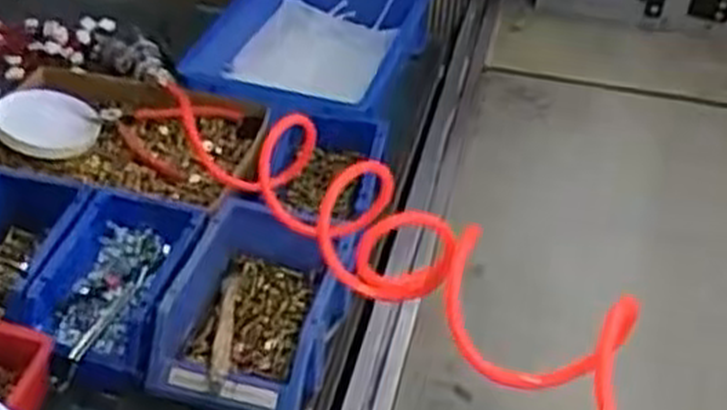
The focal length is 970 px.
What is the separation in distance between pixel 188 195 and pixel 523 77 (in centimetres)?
48.1

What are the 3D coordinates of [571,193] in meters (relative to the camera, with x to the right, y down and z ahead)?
(0.233, -0.012, 1.093)

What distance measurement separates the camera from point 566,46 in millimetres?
1241

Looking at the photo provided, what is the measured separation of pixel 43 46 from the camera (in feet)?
3.777

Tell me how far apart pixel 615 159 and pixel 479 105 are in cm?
17.0

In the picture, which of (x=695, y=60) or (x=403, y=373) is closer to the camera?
(x=403, y=373)

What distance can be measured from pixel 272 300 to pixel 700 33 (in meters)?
0.717

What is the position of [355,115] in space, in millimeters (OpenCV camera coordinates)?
(-8, -89, 956)

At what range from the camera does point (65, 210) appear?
0.841 meters

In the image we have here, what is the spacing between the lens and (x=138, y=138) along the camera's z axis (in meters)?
0.946

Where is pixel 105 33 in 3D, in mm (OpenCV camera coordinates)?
(-315, -209, 1172)

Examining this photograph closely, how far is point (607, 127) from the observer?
1.136 metres

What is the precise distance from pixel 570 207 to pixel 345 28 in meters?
0.355

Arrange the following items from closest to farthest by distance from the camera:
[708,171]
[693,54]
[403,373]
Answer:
1. [403,373]
2. [708,171]
3. [693,54]

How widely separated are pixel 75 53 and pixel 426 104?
0.422 m

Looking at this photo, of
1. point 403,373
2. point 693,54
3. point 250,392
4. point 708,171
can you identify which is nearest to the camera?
point 250,392

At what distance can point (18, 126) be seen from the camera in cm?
93.5

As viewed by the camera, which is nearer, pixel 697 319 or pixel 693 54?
pixel 697 319

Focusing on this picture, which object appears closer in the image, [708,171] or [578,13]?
[708,171]

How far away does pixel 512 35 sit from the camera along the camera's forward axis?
1285 millimetres

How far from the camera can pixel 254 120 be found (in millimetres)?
974

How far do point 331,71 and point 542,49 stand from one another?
276mm

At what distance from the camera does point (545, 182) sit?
1098 millimetres
